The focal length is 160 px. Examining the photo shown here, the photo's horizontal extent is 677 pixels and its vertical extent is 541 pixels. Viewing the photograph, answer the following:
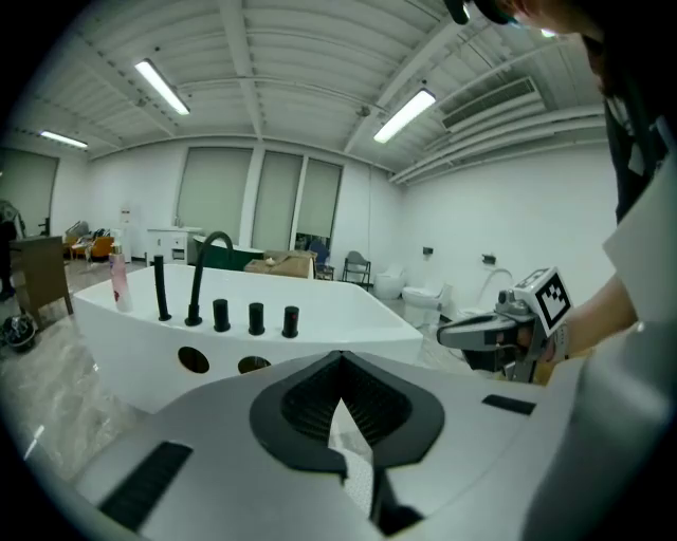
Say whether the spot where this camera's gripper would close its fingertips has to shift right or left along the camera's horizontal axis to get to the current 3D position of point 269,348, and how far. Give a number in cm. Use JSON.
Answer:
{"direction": "left", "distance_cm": 20.2}

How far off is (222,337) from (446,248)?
2.978 meters

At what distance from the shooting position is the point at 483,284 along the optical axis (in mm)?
1719

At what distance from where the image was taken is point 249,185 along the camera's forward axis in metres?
2.719

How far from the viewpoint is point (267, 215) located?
3052mm

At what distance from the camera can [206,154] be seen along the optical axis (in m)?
2.351

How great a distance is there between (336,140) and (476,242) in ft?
10.197

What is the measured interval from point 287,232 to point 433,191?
10.043 feet

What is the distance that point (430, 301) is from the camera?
1.904 metres

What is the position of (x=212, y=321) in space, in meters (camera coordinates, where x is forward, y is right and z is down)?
(0.399, -0.381, 0.154)

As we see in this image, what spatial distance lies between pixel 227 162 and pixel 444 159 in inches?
159.81

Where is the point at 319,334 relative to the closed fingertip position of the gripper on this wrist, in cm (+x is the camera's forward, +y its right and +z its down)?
(38.4, -6.6, 15.2)

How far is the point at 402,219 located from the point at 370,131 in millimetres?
1998

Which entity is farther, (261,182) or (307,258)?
(261,182)

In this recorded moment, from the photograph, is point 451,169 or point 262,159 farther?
point 262,159

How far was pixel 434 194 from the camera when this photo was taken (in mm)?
2617

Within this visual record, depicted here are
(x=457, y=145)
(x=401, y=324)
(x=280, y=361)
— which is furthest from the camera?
(x=457, y=145)

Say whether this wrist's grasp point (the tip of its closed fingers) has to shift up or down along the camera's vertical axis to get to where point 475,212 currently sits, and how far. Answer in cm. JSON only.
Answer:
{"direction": "up", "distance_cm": 91.6}

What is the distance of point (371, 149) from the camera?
280.8 cm

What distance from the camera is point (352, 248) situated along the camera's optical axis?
353.2 centimetres

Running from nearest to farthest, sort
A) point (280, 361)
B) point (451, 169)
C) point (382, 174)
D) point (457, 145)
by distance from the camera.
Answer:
point (280, 361), point (457, 145), point (451, 169), point (382, 174)

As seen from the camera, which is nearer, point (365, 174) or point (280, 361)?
point (280, 361)

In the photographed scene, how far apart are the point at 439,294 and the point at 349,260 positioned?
177.4 cm

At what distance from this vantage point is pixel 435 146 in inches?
80.30

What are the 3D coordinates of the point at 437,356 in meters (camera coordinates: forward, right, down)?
(1.308, 0.972, 0.841)

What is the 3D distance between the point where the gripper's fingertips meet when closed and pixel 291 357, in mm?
404

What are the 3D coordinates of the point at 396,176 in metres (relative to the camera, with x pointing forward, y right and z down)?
(3.074, 1.262, -2.054)
